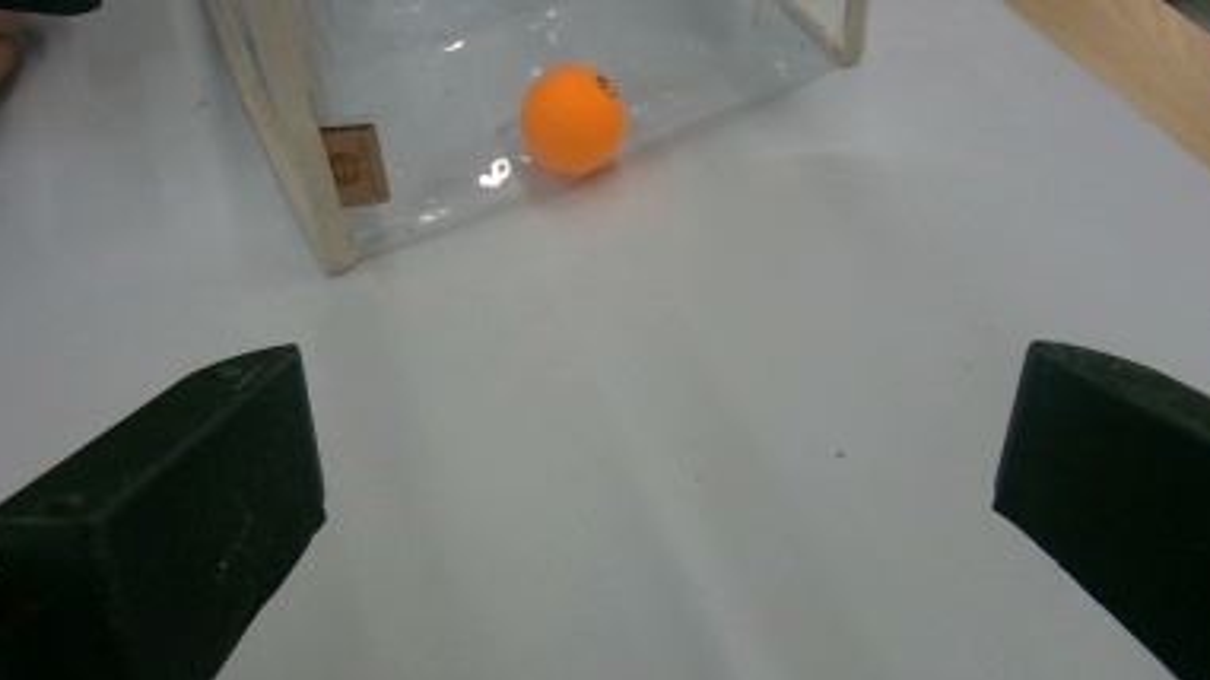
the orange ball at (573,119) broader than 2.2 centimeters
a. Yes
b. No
a. Yes

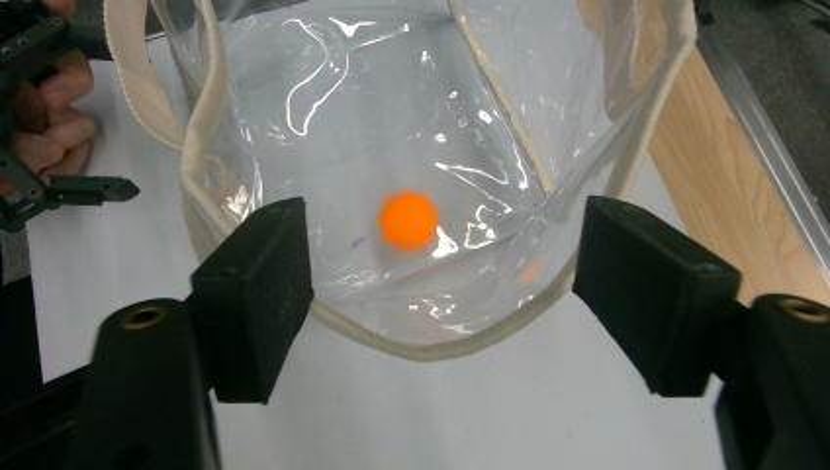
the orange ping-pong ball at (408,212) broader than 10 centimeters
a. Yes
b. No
b. No

